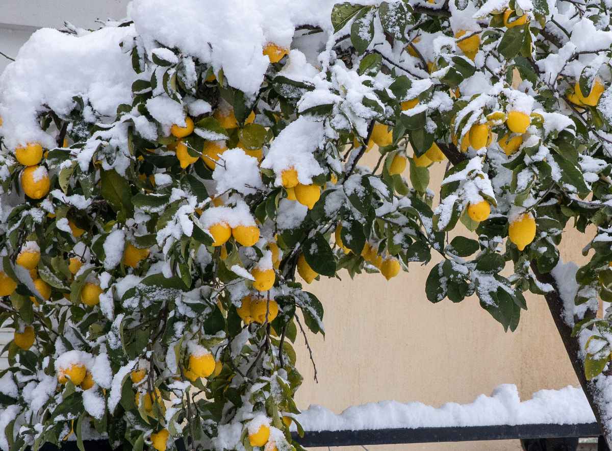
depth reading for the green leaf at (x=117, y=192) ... 2.2 meters
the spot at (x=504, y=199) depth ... 2.3 meters
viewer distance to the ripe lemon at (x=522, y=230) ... 2.2 meters
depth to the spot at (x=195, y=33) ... 2.1 meters
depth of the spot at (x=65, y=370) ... 2.3 meters
